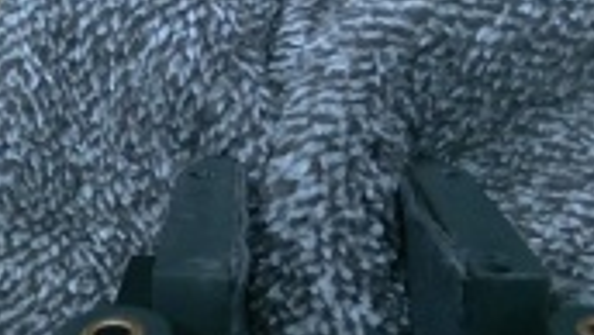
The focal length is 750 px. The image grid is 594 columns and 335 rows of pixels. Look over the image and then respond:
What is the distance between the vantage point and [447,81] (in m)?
0.099

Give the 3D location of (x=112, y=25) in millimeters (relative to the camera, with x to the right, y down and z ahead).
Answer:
(-26, -20, 105)

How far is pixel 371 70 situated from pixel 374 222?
0.019 m

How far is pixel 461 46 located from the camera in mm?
97

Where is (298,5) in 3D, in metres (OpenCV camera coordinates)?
(0.000, -0.024, 0.110)

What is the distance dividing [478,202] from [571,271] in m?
0.018

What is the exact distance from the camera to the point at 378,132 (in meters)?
0.097

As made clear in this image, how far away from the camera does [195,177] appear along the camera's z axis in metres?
0.094

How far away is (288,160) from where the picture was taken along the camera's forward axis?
3.76 inches

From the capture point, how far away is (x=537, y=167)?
10.2cm

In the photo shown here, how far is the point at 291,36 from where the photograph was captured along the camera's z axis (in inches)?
4.24

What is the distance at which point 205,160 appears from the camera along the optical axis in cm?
9.8

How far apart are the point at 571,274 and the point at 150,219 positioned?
0.054 m

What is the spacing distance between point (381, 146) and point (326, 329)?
2.4cm

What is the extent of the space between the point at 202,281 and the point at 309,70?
38 millimetres

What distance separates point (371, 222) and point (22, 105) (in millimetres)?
50

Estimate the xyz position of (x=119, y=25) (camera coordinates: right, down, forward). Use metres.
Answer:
(-0.025, -0.020, 0.105)

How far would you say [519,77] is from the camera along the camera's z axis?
101 millimetres
